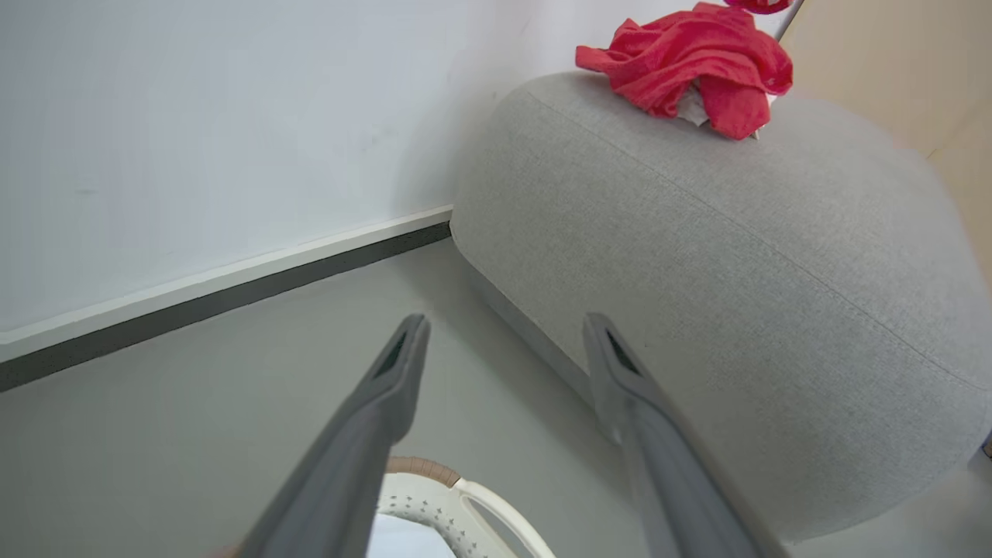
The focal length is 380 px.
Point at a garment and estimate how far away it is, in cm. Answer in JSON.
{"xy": [704, 43], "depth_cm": 32.7}
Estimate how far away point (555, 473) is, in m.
0.454
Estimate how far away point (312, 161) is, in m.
0.446
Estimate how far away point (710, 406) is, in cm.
34.0
